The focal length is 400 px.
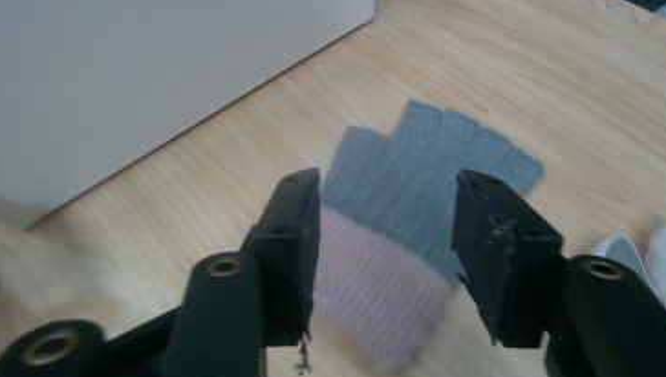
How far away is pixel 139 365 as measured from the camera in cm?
6.6

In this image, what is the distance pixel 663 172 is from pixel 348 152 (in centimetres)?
19.4

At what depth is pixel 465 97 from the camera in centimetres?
27.2

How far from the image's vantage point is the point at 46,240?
0.737 ft

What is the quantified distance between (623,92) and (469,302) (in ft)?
0.651

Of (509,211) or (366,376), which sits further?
(366,376)

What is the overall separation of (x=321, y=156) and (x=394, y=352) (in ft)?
0.398

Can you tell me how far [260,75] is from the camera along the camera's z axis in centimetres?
27.3

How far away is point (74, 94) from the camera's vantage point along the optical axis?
197mm

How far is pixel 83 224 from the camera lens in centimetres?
22.9

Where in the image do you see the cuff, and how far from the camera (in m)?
(377, 293), 0.202 m

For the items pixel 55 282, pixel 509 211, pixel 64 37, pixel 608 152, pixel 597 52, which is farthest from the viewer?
pixel 597 52

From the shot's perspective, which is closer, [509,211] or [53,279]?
[509,211]

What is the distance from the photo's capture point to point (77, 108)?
0.668 ft

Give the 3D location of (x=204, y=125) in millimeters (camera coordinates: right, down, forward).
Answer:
(-85, -42, 265)

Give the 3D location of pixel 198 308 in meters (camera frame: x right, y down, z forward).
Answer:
(-0.021, 0.019, 0.062)

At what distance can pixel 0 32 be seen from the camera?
0.162 m

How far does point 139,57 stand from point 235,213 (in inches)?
3.76
